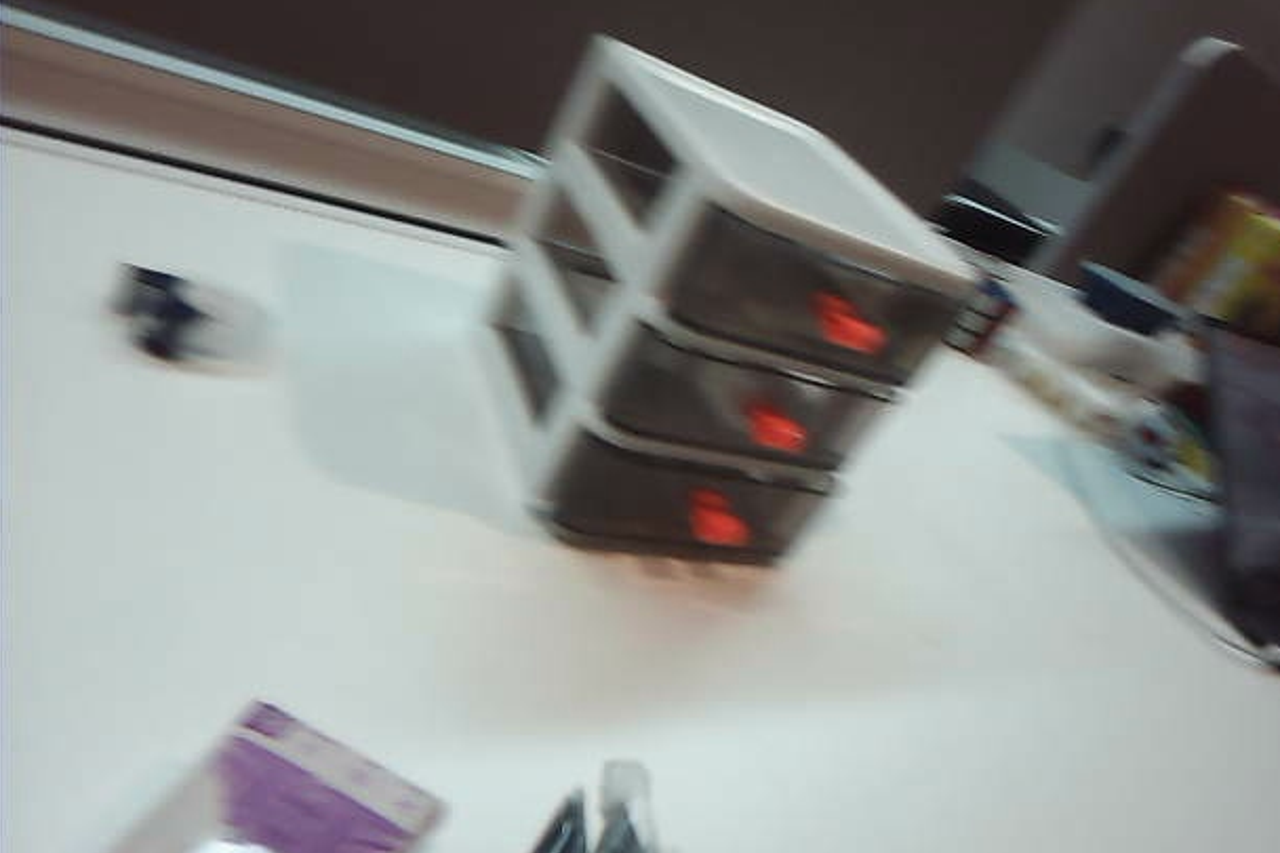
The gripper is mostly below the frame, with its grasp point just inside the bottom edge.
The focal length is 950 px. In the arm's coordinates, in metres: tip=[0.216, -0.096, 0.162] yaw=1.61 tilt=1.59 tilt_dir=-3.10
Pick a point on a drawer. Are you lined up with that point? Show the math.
Drawer: at (704, 388)
Going straight down, the gripper lands: below the picture
Error right in the picture ≈ 0.041 m
Error up in the picture ≈ 0.270 m
Picture right, in the arm's axes = (cos(yaw), sin(yaw)) = (cos(1.61), sin(1.61)) = (-0.039, 0.999)
Picture up, in the arm's axes = (-sin(yaw), cos(yaw)) = (-0.999, -0.039)
Move = error right × picture right + error up × picture up = 0.041 × (-0.039, 0.999) + 0.270 × (-0.999, -0.039) = (-0.271, 0.030) m
Target = tip + move = (0.216, -0.096) + (-0.271, 0.030) = (-0.055, -0.066) m
Distance to move = √((-0.271)² + 0.030²) = 0.273 m
Lined up (within 0.02 m)? 0.273 ≥ 0.02, so no
